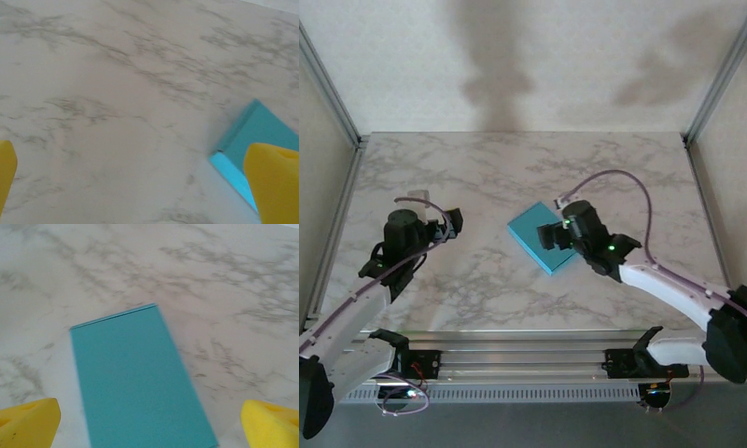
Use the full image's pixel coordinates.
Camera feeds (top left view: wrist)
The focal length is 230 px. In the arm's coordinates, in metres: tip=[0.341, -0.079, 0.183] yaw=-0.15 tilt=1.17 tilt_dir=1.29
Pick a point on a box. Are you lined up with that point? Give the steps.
Box: pixel (256, 128)
Spot straight below the gripper: (80, 208)
Offset right in the picture ≈ 0.226 m
Offset up in the picture ≈ 0.107 m
Picture right, in the arm's axes = (cos(yaw), sin(yaw)) = (cos(-0.15), sin(-0.15)) = (0.989, -0.149)
Picture up, in the arm's axes = (-sin(yaw), cos(yaw)) = (0.149, 0.989)
Move = offset right × picture right + offset up × picture up = 0.226 × (0.989, -0.149) + 0.107 × (0.149, 0.989) = (0.239, 0.072) m
Goal = tip + move = (0.341, -0.079) + (0.239, 0.072) = (0.580, -0.007) m
Length of the move = √(0.239² + 0.072²) = 0.250 m
Lined up (within 0.02 m)? 0.250 ≥ 0.02, so no
